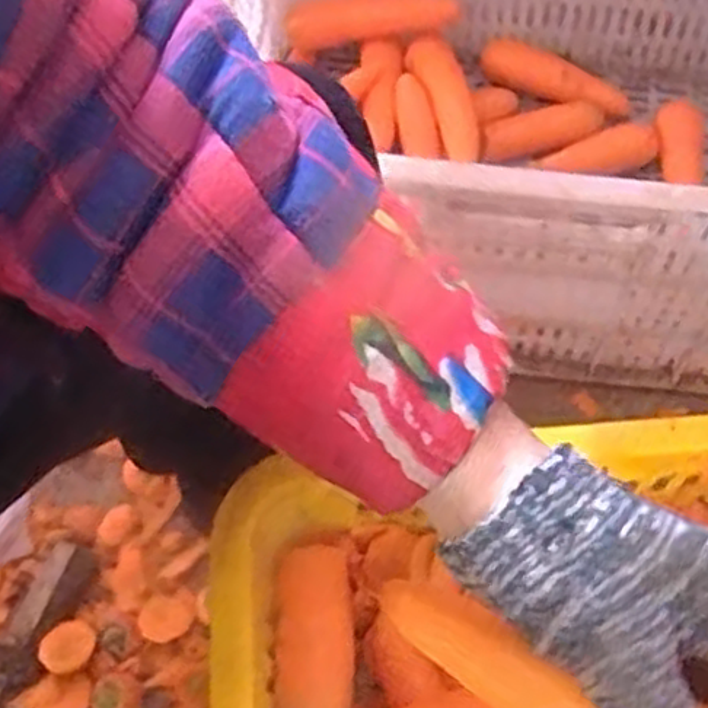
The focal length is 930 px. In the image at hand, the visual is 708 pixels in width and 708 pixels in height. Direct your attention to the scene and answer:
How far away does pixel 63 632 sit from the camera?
708 mm

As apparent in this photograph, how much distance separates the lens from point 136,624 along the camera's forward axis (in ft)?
2.347

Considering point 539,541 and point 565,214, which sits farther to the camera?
point 565,214

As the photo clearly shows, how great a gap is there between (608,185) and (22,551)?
528 millimetres

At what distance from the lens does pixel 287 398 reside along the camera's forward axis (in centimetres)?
29.4

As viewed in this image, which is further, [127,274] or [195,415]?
[195,415]

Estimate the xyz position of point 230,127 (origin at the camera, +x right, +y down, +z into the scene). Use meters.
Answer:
(-0.037, -0.069, 0.290)

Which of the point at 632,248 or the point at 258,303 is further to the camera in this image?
the point at 632,248

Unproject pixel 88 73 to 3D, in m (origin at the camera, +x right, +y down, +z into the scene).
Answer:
(-0.076, -0.081, 0.281)

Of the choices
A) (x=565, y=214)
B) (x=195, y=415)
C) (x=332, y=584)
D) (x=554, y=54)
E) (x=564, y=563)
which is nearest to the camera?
(x=564, y=563)

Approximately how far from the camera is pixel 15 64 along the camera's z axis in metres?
0.264

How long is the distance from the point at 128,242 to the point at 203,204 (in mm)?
27

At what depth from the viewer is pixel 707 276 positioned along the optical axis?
0.600 m

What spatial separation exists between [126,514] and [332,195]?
529 millimetres

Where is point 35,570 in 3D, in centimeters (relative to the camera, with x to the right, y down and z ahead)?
(-24.6, 16.9, 75.3)

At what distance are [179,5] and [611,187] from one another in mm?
300

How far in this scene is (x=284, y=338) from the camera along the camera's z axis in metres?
0.288

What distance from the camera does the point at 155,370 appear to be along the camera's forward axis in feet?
1.074

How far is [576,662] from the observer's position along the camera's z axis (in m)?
0.261

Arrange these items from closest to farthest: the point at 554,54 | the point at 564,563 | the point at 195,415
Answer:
the point at 564,563 → the point at 195,415 → the point at 554,54

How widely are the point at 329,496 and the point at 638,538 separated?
0.267m

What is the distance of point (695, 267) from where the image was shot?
598 mm

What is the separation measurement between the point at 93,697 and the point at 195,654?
0.247 feet
